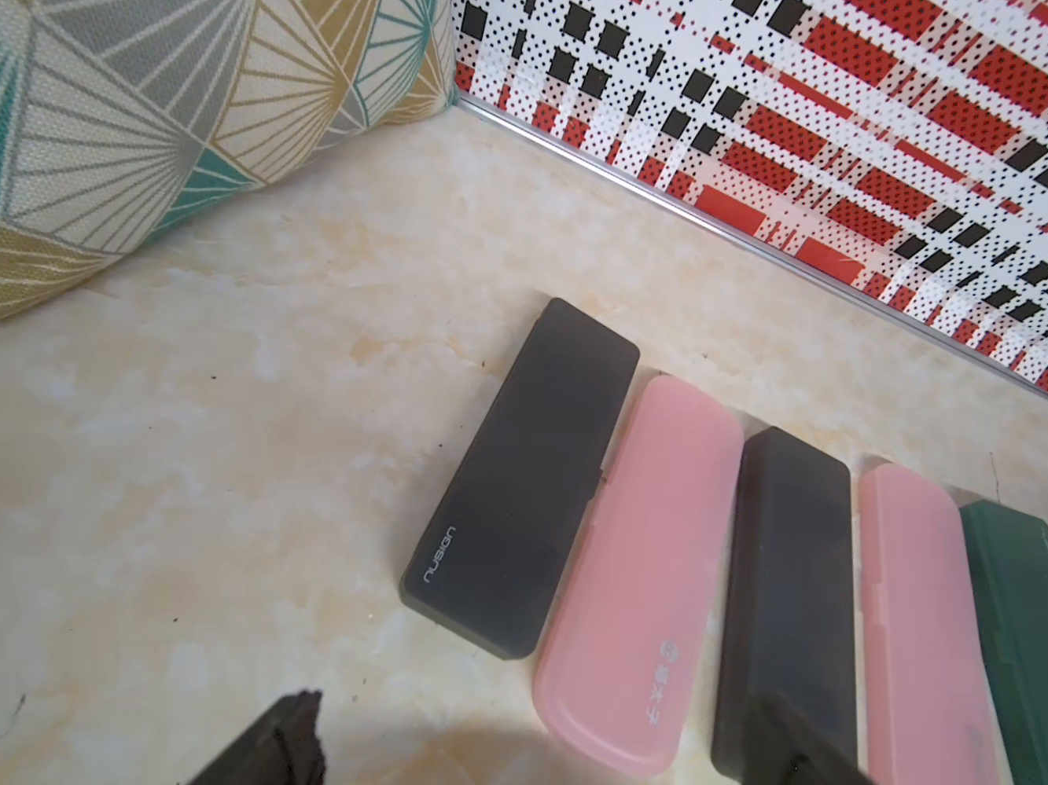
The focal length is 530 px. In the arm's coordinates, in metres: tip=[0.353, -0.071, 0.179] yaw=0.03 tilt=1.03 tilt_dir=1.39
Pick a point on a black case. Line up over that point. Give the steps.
Black case: at (495, 542)
Where the gripper would land: (401, 739)
Gap right in the picture ≈ 0.032 m
Gap up in the picture ≈ 0.078 m
Picture right, in the arm's axes = (cos(yaw), sin(yaw)) = (cos(0.03), sin(0.03)) = (1.000, 0.030)
Picture up, in the arm's axes = (-sin(yaw), cos(yaw)) = (-0.030, 1.000)
Move = gap right × picture right + gap up × picture up = 0.032 × (1.000, 0.030) + 0.078 × (-0.030, 1.000) = (0.030, 0.079) m
New position = tip + move = (0.353, -0.071) + (0.030, 0.079) = (0.383, 0.008) m
Length of the move = √(0.030² + 0.079²) = 0.085 m
Lined up before the move (within 0.02 m)? 0.085 ≥ 0.02, so no
